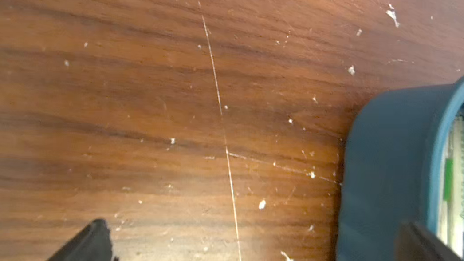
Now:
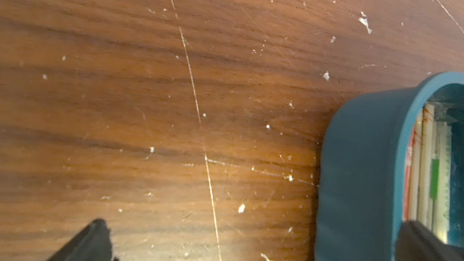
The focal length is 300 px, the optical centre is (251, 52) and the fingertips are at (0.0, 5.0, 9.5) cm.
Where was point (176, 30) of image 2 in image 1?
[198, 18]
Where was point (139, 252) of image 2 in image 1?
[158, 245]
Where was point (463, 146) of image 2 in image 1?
out of view
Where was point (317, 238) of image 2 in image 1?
[339, 237]
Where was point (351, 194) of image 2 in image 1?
[378, 195]
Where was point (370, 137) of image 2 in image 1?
[400, 135]
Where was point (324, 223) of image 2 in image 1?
[347, 222]
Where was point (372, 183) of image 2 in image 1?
[402, 184]
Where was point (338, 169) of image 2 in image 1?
[363, 168]
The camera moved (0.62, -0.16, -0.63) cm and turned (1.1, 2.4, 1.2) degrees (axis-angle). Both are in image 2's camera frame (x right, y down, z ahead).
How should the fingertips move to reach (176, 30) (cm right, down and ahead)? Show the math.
Same point in image 1: (198, 18)
Lens distortion: small
Without the rotation = (198, 18) rotated by (-1.1, -2.4, -1.2) degrees = (184, 25)
Shift in x = 184 - 176 = 8 px, too small to triangulate
Estimated depth ≈ 15.5 cm
Right of the camera = (x - centre x) · depth / focal length = (176 - 251) · 15.5 / 300 = -3.9 cm
Down from the camera = (y - centre y) · depth / focal length = (30 - 52) · 15.5 / 300 = -1.1 cm
Offset = (right, down, depth) - fingertips = (-3.9, -1.1, 15.5) - (0.0, 5.0, 9.5) = (-3.9, -6.1, 6.0) cm
Between the fingers? no
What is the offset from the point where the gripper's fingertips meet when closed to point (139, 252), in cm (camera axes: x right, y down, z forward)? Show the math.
Same point in image 1: (158, 245)
Lens distortion: small
Without the rotation = (158, 245) rotated by (-1.1, -2.4, -1.2) degrees = (147, 258)
Shift in x = 147 - 139 = 8 px, too small to triangulate
Estimated depth ≈ 13.7 cm
Right of the camera ≈ -5.2 cm
Down from the camera ≈ 8.5 cm
Offset = (right, down, depth) - fingertips = (-5.2, 8.5, 13.7) - (0.0, 5.0, 9.5) = (-5.2, 3.5, 4.2) cm
Between the fingers? no
